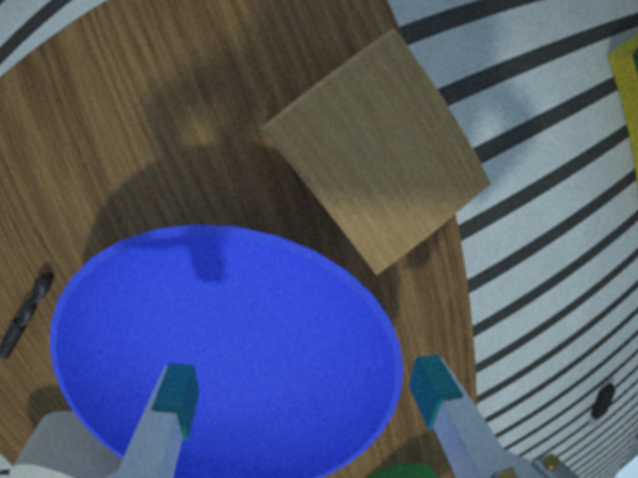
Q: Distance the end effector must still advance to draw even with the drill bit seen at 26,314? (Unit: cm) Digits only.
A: 4.0
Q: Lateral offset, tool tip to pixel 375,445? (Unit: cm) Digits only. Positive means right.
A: 5.4
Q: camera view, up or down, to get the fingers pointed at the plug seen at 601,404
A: down
